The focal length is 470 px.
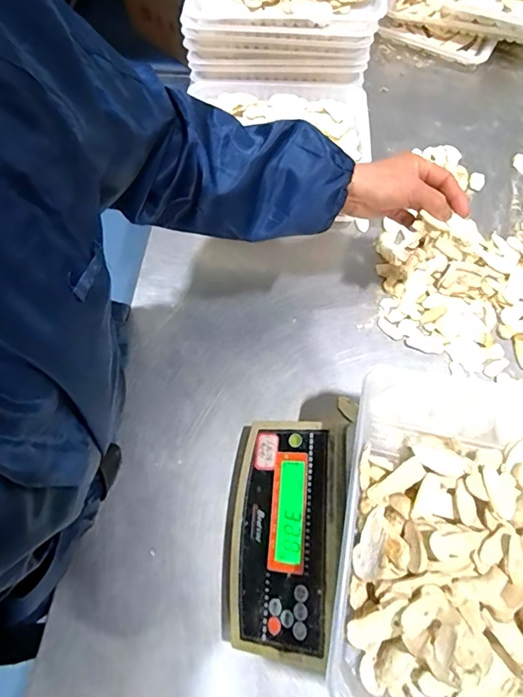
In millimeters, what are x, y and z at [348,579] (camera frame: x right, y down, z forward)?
(63, 161, 378)

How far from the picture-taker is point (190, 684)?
0.475 meters

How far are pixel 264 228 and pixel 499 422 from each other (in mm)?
268

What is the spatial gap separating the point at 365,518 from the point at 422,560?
0.153 feet

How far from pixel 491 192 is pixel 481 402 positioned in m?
0.361

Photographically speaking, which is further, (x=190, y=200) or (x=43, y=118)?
(x=190, y=200)

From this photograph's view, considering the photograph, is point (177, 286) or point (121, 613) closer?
point (121, 613)

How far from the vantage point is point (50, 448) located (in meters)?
0.285

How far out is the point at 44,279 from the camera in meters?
0.226

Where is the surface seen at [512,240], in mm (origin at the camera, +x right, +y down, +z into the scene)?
(329, -145, 609)

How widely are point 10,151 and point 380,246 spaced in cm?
49.9

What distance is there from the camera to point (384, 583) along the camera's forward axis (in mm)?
367

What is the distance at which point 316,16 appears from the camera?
49.8 cm

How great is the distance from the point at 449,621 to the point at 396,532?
0.197 ft

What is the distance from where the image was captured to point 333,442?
18.53 inches

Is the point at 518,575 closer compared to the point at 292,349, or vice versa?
the point at 518,575

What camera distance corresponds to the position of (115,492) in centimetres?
53.1

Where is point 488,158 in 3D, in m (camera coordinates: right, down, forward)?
(0.335, -0.282, 0.662)

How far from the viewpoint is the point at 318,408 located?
55.5 centimetres

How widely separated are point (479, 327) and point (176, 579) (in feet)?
1.413

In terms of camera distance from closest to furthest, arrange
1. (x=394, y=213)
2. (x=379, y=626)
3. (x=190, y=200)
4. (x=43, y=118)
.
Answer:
(x=43, y=118) → (x=379, y=626) → (x=190, y=200) → (x=394, y=213)

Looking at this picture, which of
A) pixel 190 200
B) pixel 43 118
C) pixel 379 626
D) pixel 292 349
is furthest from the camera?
pixel 292 349

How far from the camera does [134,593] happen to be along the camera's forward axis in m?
0.501
